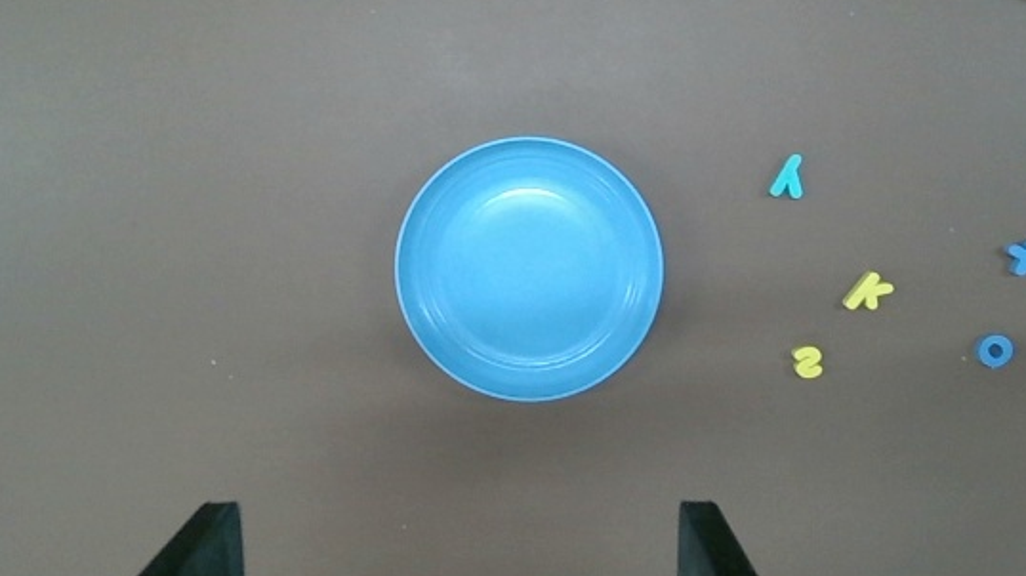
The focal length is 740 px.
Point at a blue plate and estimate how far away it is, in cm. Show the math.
Location: (527, 267)
Endpoints: (395, 269), (664, 269)
Size in pixels = 664 - 395 = 269 px
Real size ≈ 19.9 cm
Distance from the camera = focal length · real size / size in pixels = 740 · 19.9 / 269 = 54.7 cm
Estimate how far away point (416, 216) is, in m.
0.550
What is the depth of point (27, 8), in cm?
56.7
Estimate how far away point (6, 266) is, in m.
0.589
